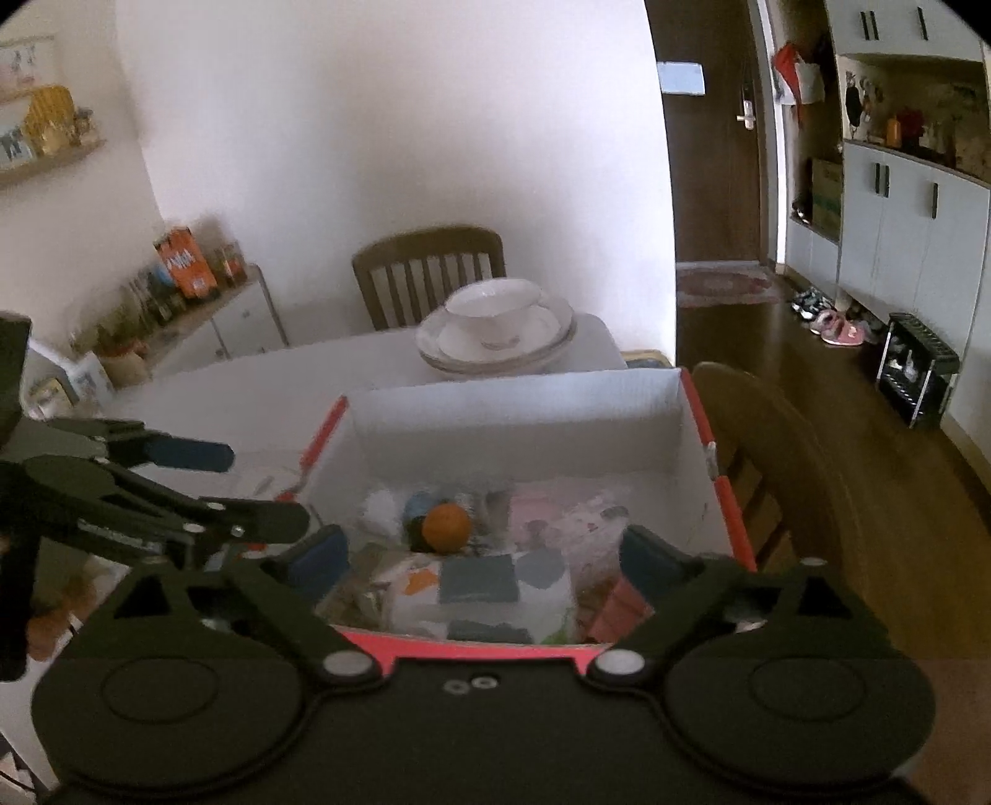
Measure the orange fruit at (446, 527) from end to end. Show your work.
Actual size ≈ 3.7 cm
Edges: (429, 510), (464, 545)
Apparent size = sqrt((464 - 429)^2 + (545 - 510)^2) = 49 px
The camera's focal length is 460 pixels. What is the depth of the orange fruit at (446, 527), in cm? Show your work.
Depth = focal length * actual size / apparent size = 460 * 3.7 / 49 = 34.7 cm
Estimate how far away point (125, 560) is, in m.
0.12
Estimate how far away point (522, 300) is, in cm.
54.8
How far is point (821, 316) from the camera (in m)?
1.87
